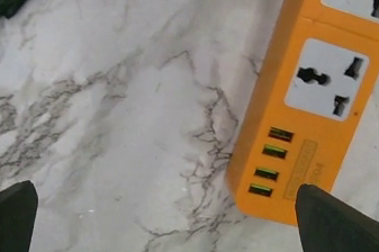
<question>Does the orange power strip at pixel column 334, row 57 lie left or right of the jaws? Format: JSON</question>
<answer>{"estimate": "right"}</answer>
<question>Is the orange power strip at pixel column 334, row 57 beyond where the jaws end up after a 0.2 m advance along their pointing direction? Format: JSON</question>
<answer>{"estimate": false}</answer>
